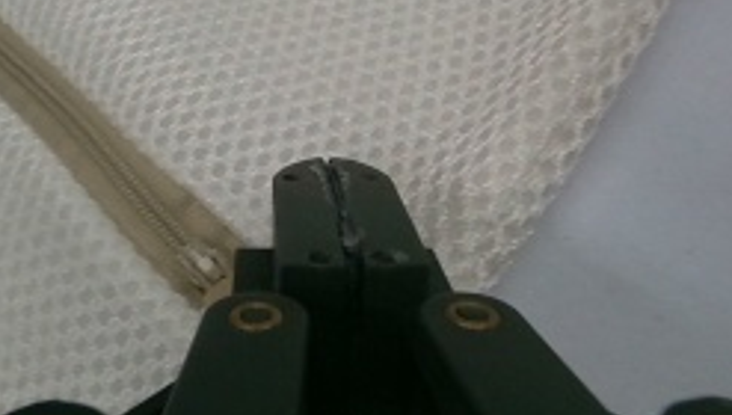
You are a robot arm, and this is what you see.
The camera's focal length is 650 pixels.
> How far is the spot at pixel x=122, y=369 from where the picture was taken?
That's 9.9 cm.
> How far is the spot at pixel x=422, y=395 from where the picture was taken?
That's 7.4 cm.
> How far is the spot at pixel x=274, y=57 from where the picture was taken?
That's 13.5 cm.
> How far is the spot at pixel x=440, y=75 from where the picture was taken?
That's 12.9 cm.
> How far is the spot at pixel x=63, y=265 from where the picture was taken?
That's 12.4 cm.
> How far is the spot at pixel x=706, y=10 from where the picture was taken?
That's 12.7 cm.
